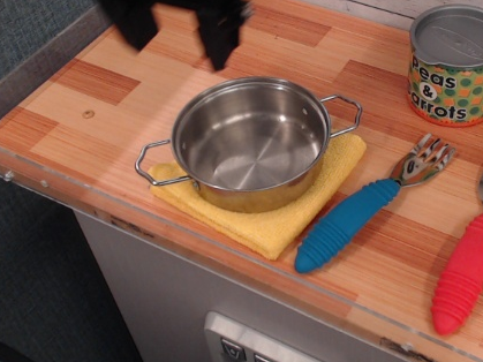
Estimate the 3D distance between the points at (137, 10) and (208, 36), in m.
0.060
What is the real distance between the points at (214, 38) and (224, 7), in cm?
2.0
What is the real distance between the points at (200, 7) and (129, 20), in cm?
5.4
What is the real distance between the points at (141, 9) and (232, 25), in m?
0.068
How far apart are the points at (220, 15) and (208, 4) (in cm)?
1.0
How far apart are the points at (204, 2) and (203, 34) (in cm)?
1.7
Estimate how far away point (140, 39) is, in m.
0.432
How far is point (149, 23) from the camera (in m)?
0.437
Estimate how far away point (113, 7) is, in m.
0.402
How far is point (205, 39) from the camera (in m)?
0.395
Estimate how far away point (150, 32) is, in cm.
44.1
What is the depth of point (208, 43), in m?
0.397
